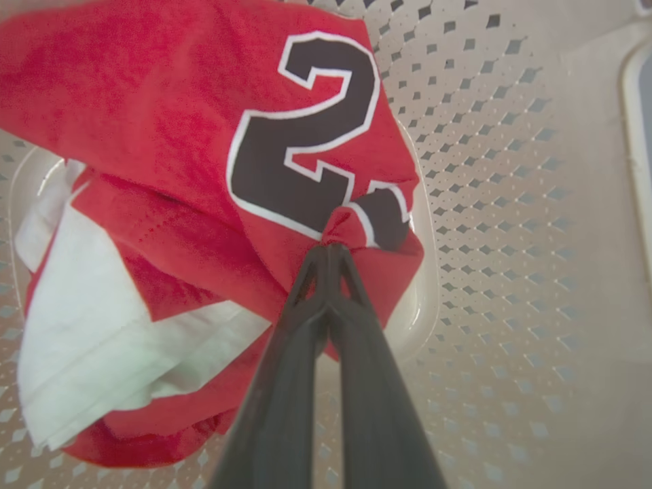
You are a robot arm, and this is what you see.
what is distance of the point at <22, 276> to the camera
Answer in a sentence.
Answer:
The point at <22, 276> appears at a camera distance of 18.1cm.
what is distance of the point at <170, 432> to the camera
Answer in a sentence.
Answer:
The point at <170, 432> appears at a camera distance of 17.2cm.
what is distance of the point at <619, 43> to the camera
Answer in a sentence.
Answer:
The point at <619, 43> appears at a camera distance of 10.6cm.
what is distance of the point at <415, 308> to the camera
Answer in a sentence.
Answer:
The point at <415, 308> appears at a camera distance of 24.6cm.
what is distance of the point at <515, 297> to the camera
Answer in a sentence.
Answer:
The point at <515, 297> appears at a camera distance of 17.5cm.
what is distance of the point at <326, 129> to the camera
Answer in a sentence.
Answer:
The point at <326, 129> appears at a camera distance of 15.6cm.
